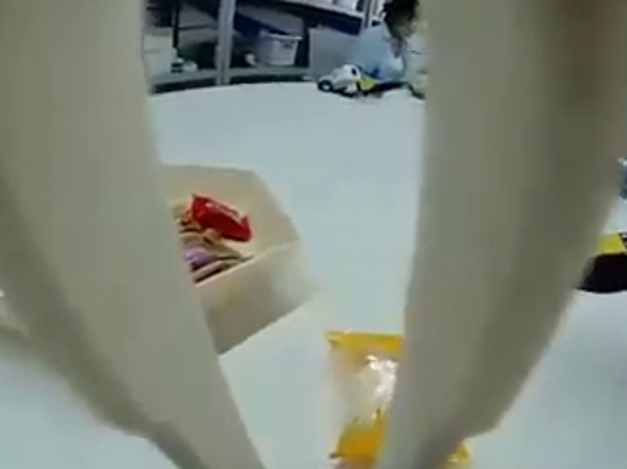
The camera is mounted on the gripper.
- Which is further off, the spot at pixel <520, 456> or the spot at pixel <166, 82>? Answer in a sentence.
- Comparing how far the spot at pixel <520, 456> and the spot at pixel <166, 82> are from the camera, the farther is the spot at pixel <166, 82>.
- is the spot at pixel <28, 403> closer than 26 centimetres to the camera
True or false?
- true
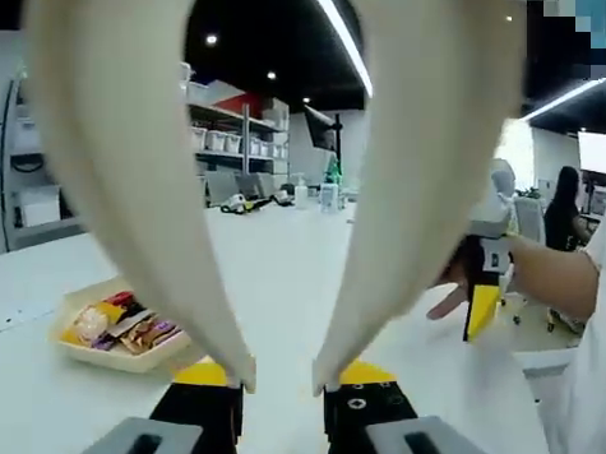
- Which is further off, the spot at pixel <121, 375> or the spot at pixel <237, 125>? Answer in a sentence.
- Comparing how far the spot at pixel <121, 375> and the spot at pixel <237, 125> are from the camera, the farther is the spot at pixel <237, 125>.
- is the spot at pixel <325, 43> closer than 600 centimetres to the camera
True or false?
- true
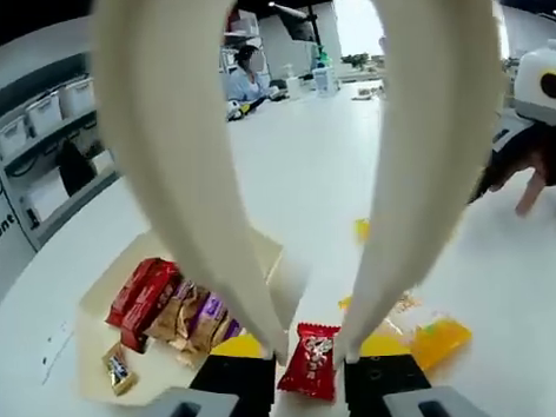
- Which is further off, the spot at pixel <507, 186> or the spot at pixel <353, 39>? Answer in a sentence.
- Comparing how far the spot at pixel <507, 186> and the spot at pixel <353, 39> are from the camera, the farther is the spot at pixel <353, 39>.
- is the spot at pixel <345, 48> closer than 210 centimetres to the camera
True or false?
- false
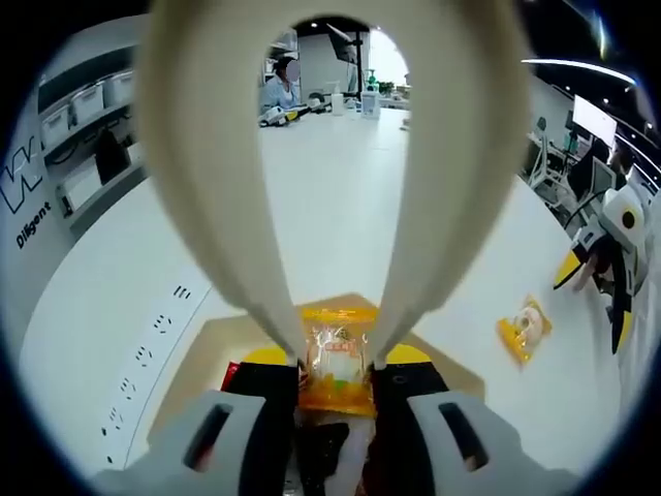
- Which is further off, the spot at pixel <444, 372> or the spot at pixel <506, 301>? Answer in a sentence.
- Comparing how far the spot at pixel <444, 372> and the spot at pixel <506, 301> are from the camera, the farther is the spot at pixel <506, 301>.
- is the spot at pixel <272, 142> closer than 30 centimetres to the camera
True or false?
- false
